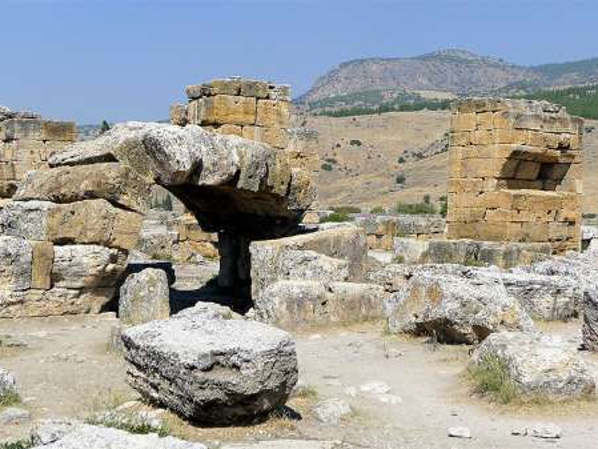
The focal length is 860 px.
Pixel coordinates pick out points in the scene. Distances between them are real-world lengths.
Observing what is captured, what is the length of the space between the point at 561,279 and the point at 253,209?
14.1ft

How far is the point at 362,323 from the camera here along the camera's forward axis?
32.1ft

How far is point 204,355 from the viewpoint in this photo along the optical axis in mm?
5425

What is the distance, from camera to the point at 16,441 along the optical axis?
5.17 metres

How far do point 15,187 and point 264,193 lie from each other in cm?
952

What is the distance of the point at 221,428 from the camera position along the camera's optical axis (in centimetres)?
558

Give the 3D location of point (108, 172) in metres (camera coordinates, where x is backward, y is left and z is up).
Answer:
(-10.01, 2.23, 0.61)

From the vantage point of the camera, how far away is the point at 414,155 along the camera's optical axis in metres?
77.8

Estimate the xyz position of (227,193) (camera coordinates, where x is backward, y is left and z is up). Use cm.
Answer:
(-1189, 100, 43)

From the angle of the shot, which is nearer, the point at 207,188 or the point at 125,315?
the point at 125,315

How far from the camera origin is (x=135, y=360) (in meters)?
5.98

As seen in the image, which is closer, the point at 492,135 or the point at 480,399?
the point at 480,399

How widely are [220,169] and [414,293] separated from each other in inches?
113

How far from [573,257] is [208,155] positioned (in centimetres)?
696

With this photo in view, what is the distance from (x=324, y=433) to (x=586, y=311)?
12.0 feet

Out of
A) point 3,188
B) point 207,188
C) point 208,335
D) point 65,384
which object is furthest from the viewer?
point 3,188

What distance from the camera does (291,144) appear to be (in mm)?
16796

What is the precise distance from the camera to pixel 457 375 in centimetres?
741

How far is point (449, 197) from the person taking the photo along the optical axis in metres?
15.1

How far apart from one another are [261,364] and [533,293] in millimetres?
5483

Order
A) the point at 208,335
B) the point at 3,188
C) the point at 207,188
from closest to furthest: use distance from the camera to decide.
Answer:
the point at 208,335
the point at 207,188
the point at 3,188

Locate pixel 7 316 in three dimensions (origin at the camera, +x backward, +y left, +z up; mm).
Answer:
(-9613, 3288, -1036)
